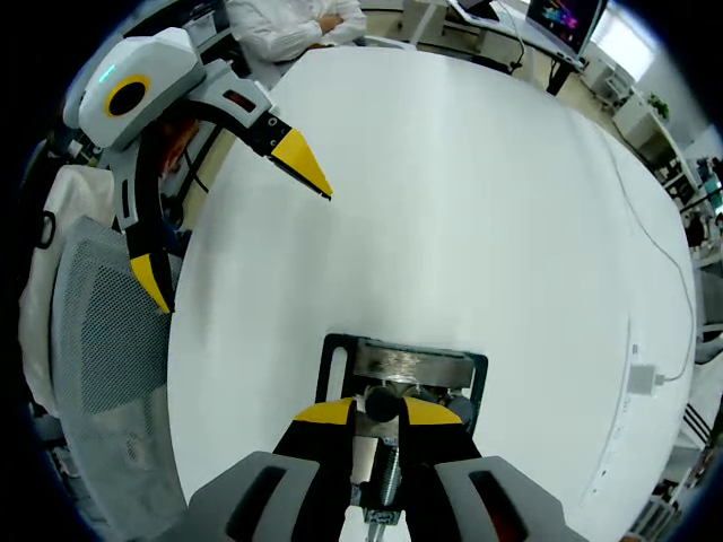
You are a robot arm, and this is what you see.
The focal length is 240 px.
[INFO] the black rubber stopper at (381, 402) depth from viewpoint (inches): 4.6
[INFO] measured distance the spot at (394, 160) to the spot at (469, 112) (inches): 5.9
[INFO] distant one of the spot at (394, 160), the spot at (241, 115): spot at (394, 160)
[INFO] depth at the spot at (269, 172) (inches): 8.7
